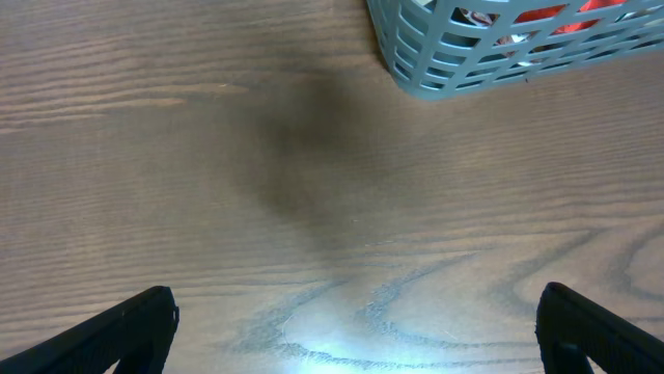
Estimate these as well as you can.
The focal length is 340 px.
**Question:** Camera-to-pixel 71,234 range?
**Answer:** about 0.295 metres

**Question:** Camera-to-pixel 261,198 range?
**Answer:** about 0.297 metres

**Question:** Camera-to-pixel 253,204 range?
**Answer:** about 0.297 metres

**Question:** Camera-to-pixel 116,239 range?
**Answer:** about 0.294 metres

